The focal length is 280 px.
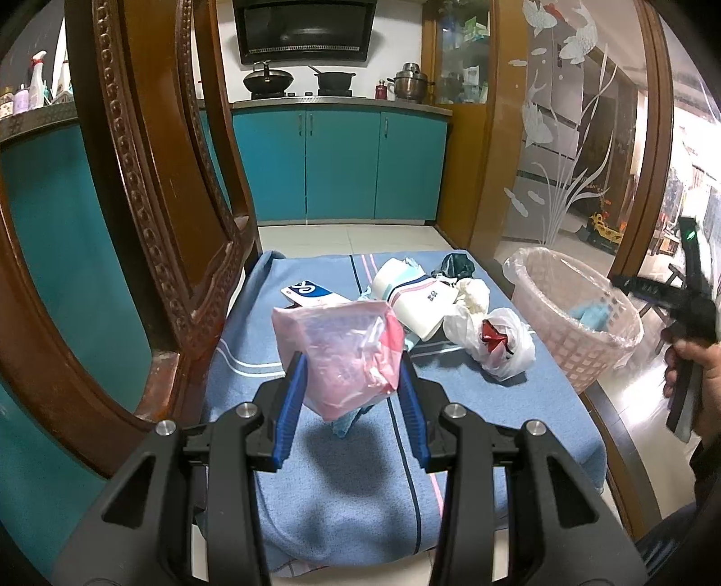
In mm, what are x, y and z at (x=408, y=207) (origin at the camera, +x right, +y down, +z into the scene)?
(378, -531, 1687)

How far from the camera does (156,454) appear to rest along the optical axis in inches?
1.94

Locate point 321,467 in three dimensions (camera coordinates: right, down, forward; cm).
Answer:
(-2.3, 14.7, 19.6)

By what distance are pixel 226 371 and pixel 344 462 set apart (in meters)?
0.15

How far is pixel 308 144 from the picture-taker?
1387 mm

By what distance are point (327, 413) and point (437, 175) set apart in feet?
5.72

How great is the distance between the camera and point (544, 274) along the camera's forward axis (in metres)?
0.46

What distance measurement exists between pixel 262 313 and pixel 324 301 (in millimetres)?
106

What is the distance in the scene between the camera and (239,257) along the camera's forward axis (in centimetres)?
32.1

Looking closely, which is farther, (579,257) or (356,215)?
(356,215)

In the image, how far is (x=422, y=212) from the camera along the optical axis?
1.72 meters

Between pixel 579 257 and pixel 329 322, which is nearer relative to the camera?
pixel 329 322

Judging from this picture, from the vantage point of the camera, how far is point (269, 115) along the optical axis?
1.26 m

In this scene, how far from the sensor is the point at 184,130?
204mm

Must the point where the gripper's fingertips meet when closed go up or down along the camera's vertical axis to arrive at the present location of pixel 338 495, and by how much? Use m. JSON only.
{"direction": "down", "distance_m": 0.128}

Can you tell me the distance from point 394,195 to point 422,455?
1.71 meters

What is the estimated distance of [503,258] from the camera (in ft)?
3.58

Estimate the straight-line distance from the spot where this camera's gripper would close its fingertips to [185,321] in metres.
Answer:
0.14

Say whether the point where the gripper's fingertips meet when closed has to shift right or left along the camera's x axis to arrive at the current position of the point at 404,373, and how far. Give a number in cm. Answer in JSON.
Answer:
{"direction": "right", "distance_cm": 2.2}

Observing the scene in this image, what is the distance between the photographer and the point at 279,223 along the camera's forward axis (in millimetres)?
1652

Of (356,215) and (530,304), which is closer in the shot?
(530,304)

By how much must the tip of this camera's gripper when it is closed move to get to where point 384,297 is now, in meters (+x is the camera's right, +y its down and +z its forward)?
(0.038, -0.027, 0.164)

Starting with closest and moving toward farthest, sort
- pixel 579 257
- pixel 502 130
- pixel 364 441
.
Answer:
1. pixel 364 441
2. pixel 579 257
3. pixel 502 130

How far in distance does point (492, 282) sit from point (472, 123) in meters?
1.23

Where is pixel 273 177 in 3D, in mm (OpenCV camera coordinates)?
(-441, -656, 1477)

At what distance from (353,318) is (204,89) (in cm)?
38.2

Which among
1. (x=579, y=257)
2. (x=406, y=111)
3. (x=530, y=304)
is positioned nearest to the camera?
(x=530, y=304)
